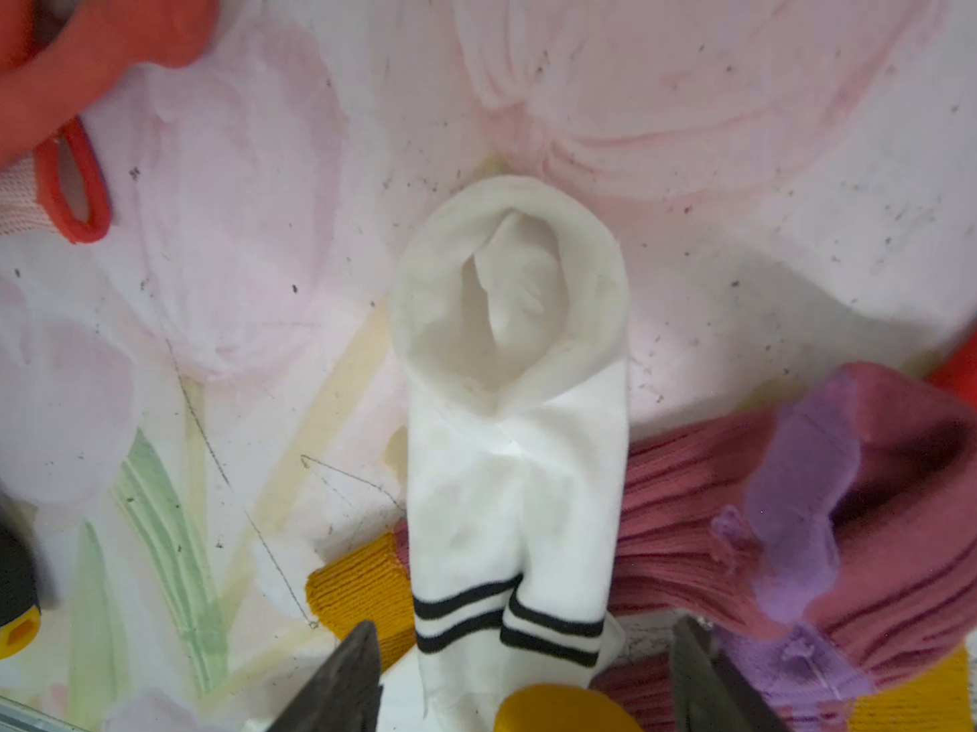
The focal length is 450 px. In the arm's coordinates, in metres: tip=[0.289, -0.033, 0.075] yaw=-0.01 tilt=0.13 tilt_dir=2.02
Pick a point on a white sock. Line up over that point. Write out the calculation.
White sock: at (488, 562)
Where the gripper would land: (534, 527)
Offset right in the picture ≈ -0.014 m
Offset up in the picture ≈ -0.013 m
Picture right, in the arm's axes = (cos(yaw), sin(yaw)) = (cos(-0.01), sin(-0.01)) = (1.000, -0.010)
Picture up, in the arm's axes = (-sin(yaw), cos(yaw)) = (0.010, 1.000)
Move = offset right * picture right + offset up * picture up = -0.014 * (1.000, -0.010) + (-0.013) * (0.010, 1.000) = (-0.014, -0.013) m
New position = tip + move = (0.289, -0.033) + (-0.014, -0.013) = (0.275, -0.046) m
Length of the move = sqrt((-0.014)^2 + (-0.013)^2) = 0.019 m
Lined up before the move (within 0.02 m)? 0.019 < 0.02, so yes
